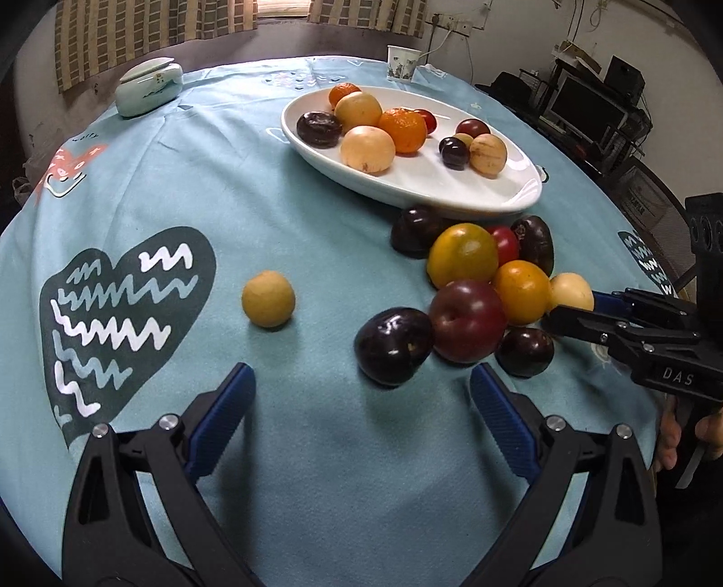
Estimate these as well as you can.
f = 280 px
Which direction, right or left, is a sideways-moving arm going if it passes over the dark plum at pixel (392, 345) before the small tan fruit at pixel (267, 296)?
left
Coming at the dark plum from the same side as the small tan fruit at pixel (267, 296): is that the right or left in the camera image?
left
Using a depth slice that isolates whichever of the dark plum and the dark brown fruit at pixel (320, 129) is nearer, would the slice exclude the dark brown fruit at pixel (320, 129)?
yes
